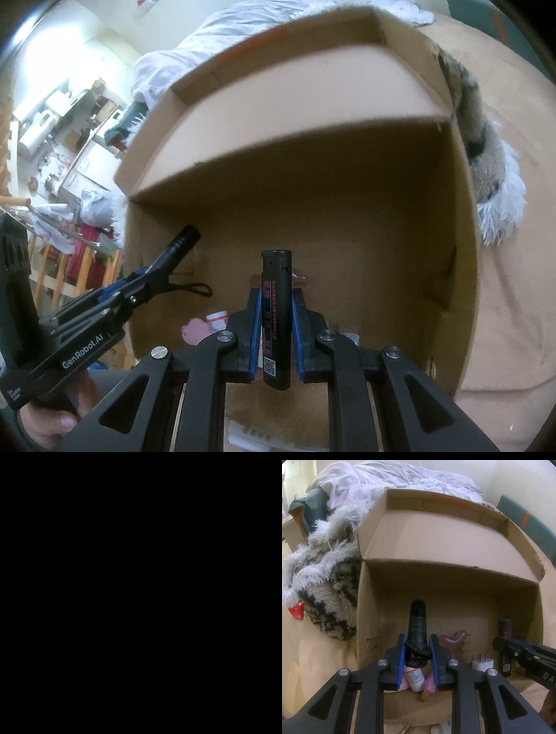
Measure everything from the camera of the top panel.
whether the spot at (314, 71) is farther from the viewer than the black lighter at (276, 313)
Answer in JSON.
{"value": true}
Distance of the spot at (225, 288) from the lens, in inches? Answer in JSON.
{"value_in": 9.7}
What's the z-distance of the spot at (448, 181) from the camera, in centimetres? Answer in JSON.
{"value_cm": 8.7}
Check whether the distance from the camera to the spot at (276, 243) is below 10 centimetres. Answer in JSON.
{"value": false}
